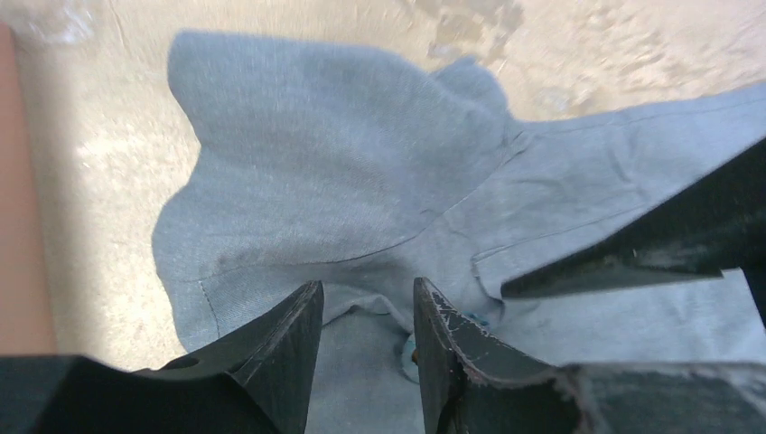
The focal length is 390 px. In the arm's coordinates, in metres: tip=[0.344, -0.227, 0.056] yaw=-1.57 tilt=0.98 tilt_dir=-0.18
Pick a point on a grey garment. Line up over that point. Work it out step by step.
Grey garment: at (373, 181)
Where the gripper would land: (357, 284)
Gap right in the image ≈ 0.004 m
Gap up in the image ≈ 0.043 m
Image right, in the arm's axes = (cos(yaw), sin(yaw)) = (cos(-1.57), sin(-1.57)) = (0.001, -1.000)
Image up, in the arm's axes = (-sin(yaw), cos(yaw)) = (1.000, 0.001)
Move = gap right · image right + gap up · image up = 0.004 · (0.001, -1.000) + 0.043 · (1.000, 0.001) = (0.043, -0.004) m
Target = tip + move = (0.344, -0.227) + (0.043, -0.004) = (0.387, -0.231) m
Length of the move = √(0.043² + (-0.004)²) = 0.043 m
Lined up before the move (within 0.02 m)? 0.043 ≥ 0.02, so no
